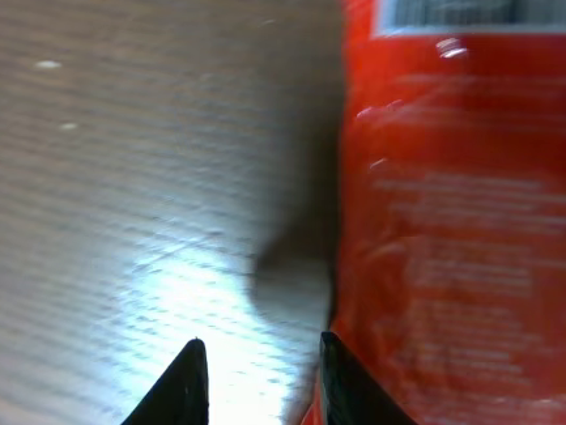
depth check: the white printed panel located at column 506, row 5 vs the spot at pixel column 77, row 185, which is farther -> the spot at pixel column 77, row 185
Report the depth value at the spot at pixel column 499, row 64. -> ~9.8 cm
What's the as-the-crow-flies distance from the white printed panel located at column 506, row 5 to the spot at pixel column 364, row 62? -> ~3.2 cm
